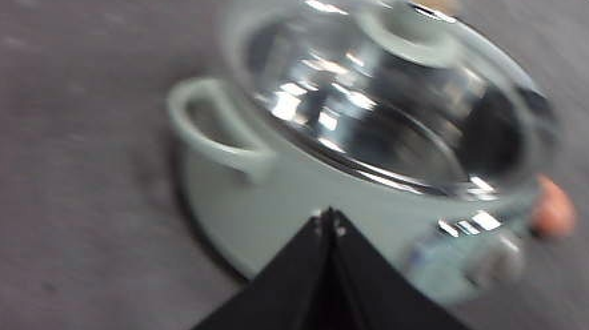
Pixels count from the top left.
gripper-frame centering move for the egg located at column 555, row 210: right: 19.4 cm / down: 19.1 cm
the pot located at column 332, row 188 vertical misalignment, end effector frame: down: 8.0 cm
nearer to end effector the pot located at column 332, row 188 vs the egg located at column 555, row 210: pot
